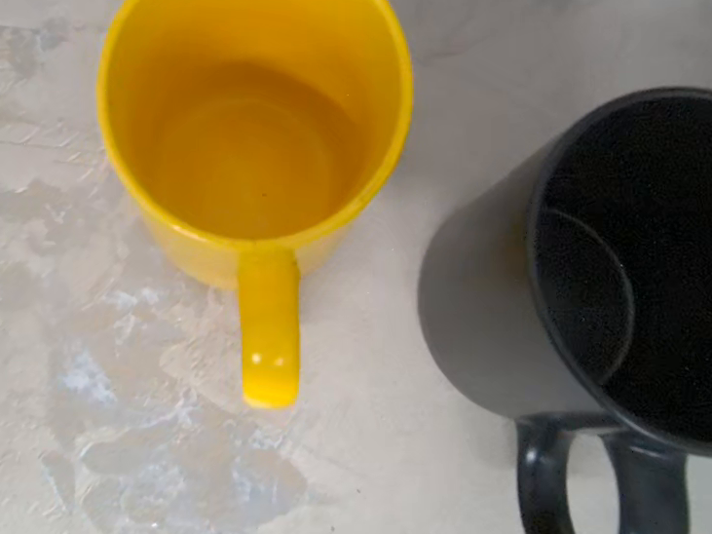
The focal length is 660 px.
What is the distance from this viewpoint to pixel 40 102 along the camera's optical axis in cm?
25.2

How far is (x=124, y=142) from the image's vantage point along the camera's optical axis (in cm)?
17.0

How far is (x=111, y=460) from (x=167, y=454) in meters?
0.02

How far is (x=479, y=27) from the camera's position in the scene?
0.954 feet

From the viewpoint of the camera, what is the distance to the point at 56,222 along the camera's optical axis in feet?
0.81

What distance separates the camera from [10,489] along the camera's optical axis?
22.9 centimetres

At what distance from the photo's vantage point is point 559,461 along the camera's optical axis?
245 mm

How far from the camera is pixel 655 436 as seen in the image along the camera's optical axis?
0.569ft

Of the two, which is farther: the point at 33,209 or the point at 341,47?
the point at 33,209

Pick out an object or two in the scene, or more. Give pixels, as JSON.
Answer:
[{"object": "black mug", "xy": [681, 269]}, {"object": "yellow mug", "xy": [254, 108]}]

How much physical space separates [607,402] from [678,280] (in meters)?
0.09

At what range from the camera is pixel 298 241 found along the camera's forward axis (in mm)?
164

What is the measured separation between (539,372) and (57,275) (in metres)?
0.17

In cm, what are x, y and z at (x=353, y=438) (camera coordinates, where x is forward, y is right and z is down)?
(25.7, -0.4, 5.9)

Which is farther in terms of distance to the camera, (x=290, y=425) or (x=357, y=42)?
(x=290, y=425)

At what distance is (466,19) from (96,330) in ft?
0.64

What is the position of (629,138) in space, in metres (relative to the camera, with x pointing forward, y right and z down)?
(0.208, 0.073, -0.034)

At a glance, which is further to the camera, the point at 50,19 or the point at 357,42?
the point at 50,19
